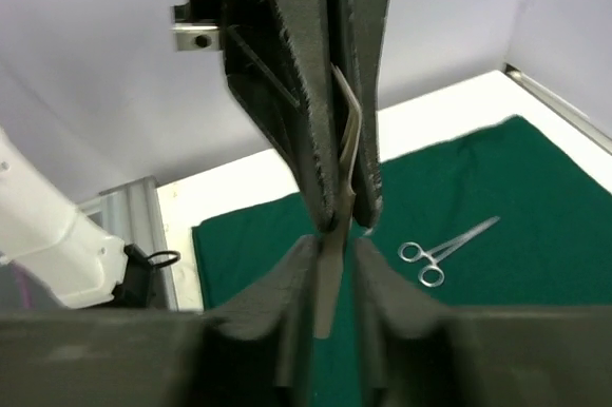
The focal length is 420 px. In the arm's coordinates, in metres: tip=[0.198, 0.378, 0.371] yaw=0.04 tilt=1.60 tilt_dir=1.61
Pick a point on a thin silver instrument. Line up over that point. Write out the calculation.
Thin silver instrument: pixel (412, 251)
Where the gripper would land: (327, 238)
Gap right in the picture ≈ 0.073 m
Gap up in the picture ≈ 0.230 m, ignoring height (the point only appears below the landing spot because of the viewpoint)
Picture right, in the arm's axes = (cos(yaw), sin(yaw)) = (cos(0.04), sin(0.04)) = (0.999, 0.040)
Picture up, in the arm's axes = (-sin(yaw), cos(yaw)) = (-0.040, 0.999)
Move = gap right × picture right + gap up × picture up = 0.073 × (0.999, 0.040) + 0.230 × (-0.040, 0.999) = (0.064, 0.233) m
New position = tip + move = (0.198, 0.378) + (0.064, 0.233) = (0.262, 0.611) m
Length of the move = √(0.064² + 0.233²) = 0.242 m
Lined up already (within 0.02 m)? 0.242 ≥ 0.02, so no
